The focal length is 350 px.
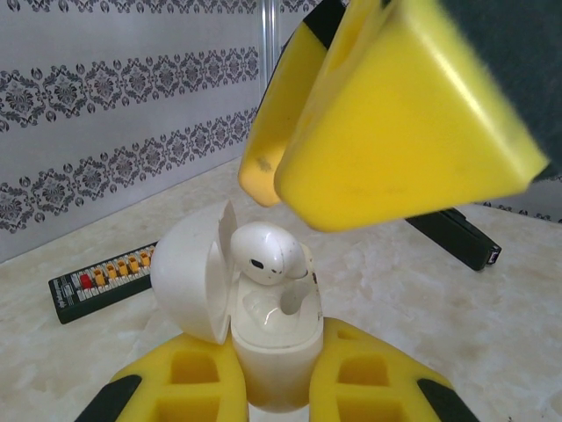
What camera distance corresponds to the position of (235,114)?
0.78 m

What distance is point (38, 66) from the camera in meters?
0.45

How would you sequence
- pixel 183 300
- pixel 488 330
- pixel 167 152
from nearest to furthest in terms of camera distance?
pixel 183 300, pixel 488 330, pixel 167 152

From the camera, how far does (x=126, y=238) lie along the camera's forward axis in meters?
0.52

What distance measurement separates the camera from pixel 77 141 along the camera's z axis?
20.34 inches

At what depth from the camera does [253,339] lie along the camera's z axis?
0.224 feet

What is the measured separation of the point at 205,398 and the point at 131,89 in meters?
0.60

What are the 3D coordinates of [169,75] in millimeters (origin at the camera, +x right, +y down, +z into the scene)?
(-189, -249, 617)

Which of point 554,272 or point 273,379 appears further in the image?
point 554,272

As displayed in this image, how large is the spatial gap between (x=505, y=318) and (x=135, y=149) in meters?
0.59

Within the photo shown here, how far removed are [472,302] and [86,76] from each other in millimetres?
597

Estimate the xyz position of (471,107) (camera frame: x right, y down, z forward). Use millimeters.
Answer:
(25, -14, 44)

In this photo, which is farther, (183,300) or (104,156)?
(104,156)

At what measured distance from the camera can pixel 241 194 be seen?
646 millimetres

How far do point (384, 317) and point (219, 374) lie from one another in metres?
0.34

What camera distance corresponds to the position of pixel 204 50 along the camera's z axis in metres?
0.66

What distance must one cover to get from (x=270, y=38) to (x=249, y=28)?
0.05 m

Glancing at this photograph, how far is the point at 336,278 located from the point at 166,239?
37.7 cm

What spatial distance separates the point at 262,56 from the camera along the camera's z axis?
2.597ft

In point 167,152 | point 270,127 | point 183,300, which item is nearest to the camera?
point 183,300

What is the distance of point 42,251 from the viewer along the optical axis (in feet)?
1.62

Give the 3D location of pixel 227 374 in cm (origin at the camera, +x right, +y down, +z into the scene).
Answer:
(-0.9, 2.9, 6.2)

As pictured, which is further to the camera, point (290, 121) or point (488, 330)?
point (488, 330)
